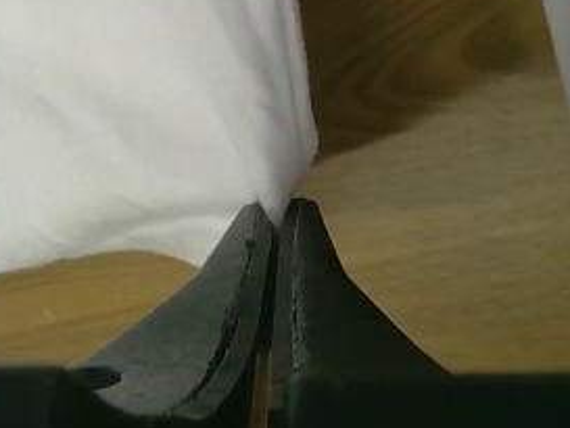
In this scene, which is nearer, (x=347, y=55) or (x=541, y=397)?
(x=541, y=397)

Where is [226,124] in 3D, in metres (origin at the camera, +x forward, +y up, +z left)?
(0.193, 0.021, 0.014)

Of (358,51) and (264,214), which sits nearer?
(264,214)

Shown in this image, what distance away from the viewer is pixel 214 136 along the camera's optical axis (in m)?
0.198

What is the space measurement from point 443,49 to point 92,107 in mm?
95

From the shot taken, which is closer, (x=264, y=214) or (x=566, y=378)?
(x=566, y=378)

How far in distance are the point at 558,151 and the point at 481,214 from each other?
26 millimetres

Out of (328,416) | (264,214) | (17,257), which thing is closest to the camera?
(328,416)

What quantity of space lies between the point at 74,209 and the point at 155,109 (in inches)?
2.04

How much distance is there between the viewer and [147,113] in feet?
0.688

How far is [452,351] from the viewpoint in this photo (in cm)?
22.4

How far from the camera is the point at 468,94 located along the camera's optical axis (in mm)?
187

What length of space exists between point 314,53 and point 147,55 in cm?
4.1

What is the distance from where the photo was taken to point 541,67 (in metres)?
0.175

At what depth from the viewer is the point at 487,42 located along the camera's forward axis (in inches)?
7.03

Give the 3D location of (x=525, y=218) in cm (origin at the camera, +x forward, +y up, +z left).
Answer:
(19.4, -0.1, -5.6)

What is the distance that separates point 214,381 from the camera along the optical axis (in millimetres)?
75

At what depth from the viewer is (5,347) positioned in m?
0.330

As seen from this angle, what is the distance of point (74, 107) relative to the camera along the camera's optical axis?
0.224 meters

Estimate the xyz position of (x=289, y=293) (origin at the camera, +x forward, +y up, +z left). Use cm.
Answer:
(10.1, -0.9, -0.1)

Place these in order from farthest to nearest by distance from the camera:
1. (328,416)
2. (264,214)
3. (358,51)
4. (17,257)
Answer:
(17,257)
(358,51)
(264,214)
(328,416)

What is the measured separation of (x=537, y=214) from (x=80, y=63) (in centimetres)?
12.2

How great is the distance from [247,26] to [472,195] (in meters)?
0.068
